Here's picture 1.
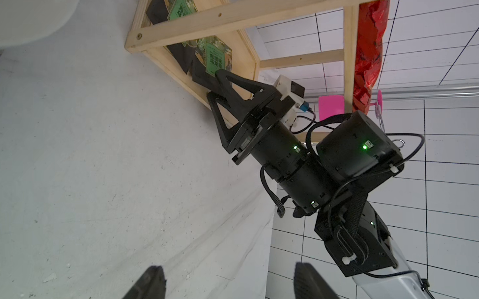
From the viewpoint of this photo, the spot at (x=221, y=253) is 45 cm away.
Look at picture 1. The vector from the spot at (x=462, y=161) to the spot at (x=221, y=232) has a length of 72 cm.
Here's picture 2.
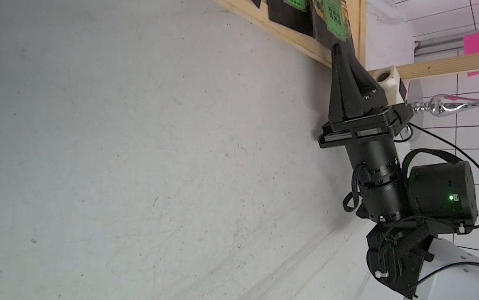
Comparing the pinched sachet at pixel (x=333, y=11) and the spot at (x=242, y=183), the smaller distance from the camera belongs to the spot at (x=242, y=183).
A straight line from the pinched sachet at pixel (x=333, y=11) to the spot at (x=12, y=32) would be 31 cm long.
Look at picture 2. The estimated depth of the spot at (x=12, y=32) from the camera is 18 cm.
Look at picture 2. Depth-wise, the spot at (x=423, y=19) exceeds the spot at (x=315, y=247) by 27 cm.
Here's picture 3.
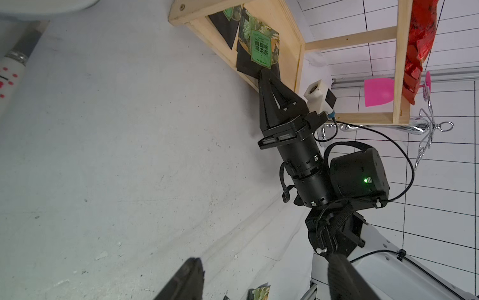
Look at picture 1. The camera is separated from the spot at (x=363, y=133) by 21 cm.
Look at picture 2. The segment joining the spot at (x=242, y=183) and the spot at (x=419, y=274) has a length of 21 cm.
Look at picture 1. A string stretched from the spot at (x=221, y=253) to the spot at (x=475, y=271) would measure 66 cm.
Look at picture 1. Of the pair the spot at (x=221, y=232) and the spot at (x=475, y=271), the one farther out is the spot at (x=475, y=271).
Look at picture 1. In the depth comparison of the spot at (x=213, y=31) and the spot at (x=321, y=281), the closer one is the spot at (x=321, y=281).
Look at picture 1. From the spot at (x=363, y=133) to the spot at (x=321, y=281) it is 17 cm.
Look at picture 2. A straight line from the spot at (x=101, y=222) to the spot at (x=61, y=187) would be 3 cm long.
